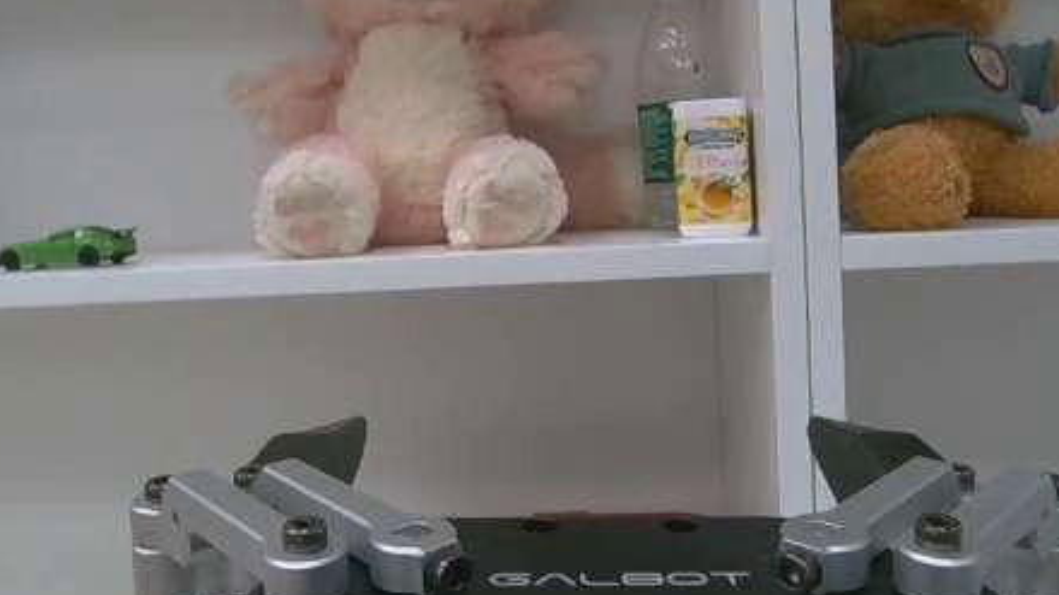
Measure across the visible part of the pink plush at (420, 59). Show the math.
Actual size ≈ 22.6 cm
Edge pixels: (235, 88), (568, 37)
Apparent size = √((568 - 235)² + (88 - 37)²) = 337 px
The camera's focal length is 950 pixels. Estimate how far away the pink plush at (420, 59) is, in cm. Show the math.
Depth = focal length × actual size / apparent size = 950 × 22.6 / 337 = 63.7 cm
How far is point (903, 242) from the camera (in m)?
0.510
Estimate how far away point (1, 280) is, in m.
0.530
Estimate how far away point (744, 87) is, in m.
0.559
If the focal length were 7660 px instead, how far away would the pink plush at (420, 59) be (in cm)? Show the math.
Depth = focal length × actual size / apparent size = 7660 × 22.6 / 337 = 513.7 cm
